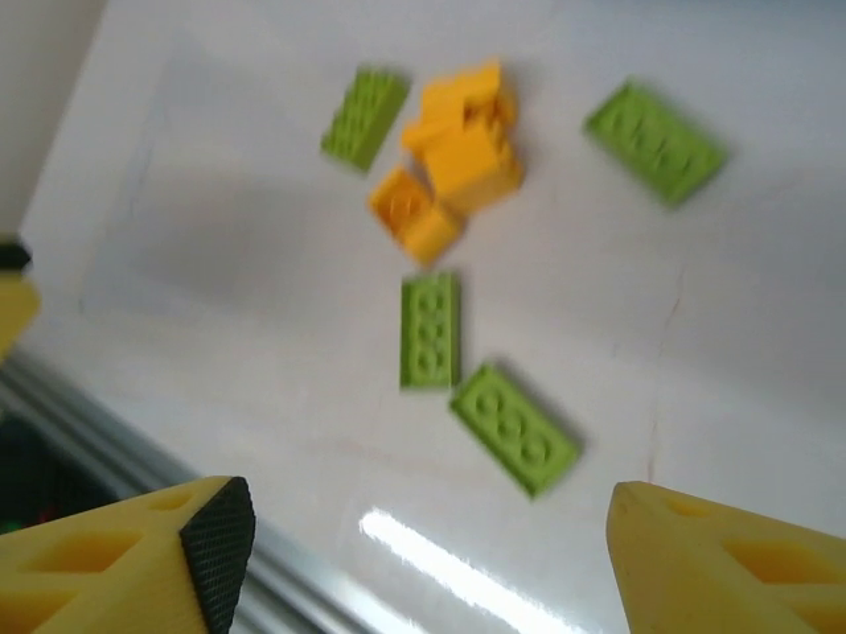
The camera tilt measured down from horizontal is 59°.
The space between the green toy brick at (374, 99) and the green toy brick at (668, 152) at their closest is 12.5 cm.
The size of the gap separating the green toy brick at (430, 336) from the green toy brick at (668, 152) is 9.9 cm.
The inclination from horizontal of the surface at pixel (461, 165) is 2°.
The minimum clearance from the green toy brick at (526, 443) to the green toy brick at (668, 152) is 11.1 cm.
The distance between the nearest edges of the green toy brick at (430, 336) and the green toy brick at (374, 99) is 8.8 cm.
